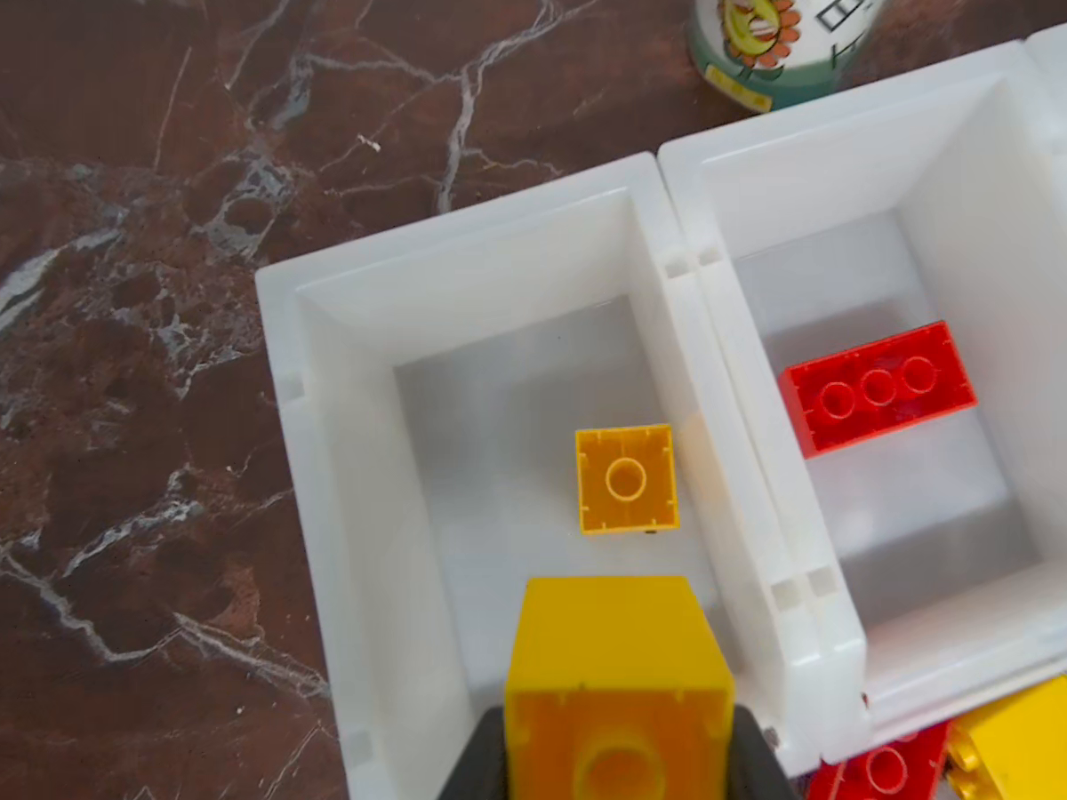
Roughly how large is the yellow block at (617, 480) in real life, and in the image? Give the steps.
Physical size ≈ 3.2 cm
Opposite edges: (578, 483), (674, 476)
Size in pixels = √((674 - 578)² + (483 - 476)²) = 96 px
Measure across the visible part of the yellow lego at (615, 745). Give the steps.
Physical size ≈ 2.9 cm
Opposite edges: (507, 747), (728, 744)
Size in pixels = √((728 - 507)² + (747 - 744)²) = 221 px
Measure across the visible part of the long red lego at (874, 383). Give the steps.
Physical size ≈ 3.1 cm
Opposite edges: (862, 346), (890, 431)
Size in pixels = √((890 - 862)² + (431 - 346)²) = 89 px
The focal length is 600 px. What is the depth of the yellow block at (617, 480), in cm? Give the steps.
Depth = focal length × physical size / size in pixels = 600 × 3.2 / 96 = 20.0 cm
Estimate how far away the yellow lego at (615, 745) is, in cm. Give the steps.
Depth = focal length × physical size / size in pixels = 600 × 2.9 / 221 = 7.9 cm
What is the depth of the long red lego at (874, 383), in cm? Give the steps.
Depth = focal length × physical size / size in pixels = 600 × 3.1 / 89 = 20.9 cm
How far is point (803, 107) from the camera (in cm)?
18.0
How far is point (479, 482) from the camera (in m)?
0.23
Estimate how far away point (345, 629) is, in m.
0.15
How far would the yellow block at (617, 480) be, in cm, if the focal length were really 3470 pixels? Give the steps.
Depth = focal length × physical size / size in pixels = 3470 × 3.2 / 96 = 115.7 cm
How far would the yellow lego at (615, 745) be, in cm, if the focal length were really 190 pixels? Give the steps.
Depth = focal length × physical size / size in pixels = 190 × 2.9 / 221 = 2.5 cm
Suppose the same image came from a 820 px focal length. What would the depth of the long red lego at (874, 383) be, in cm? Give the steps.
Depth = focal length × physical size / size in pixels = 820 × 3.1 / 89 = 28.6 cm
